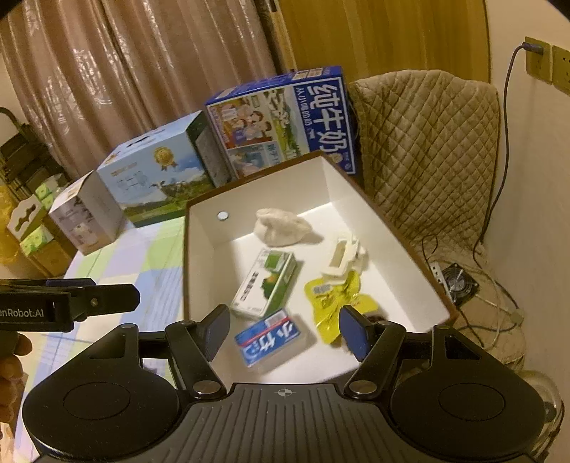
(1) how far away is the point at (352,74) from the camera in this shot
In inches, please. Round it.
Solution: roughly 19 inches
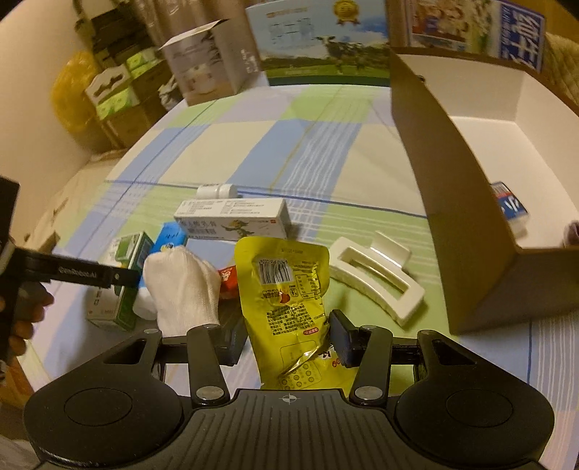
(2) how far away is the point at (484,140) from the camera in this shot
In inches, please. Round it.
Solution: roughly 11 inches
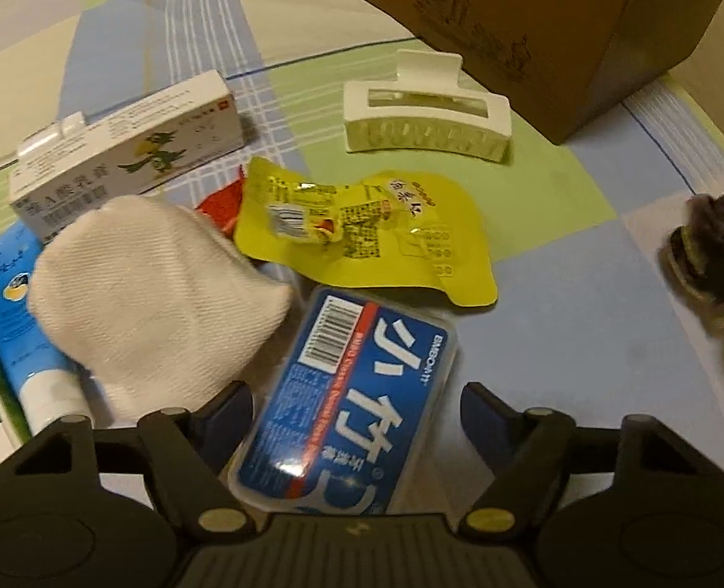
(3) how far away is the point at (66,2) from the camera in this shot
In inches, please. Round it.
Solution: roughly 12 inches
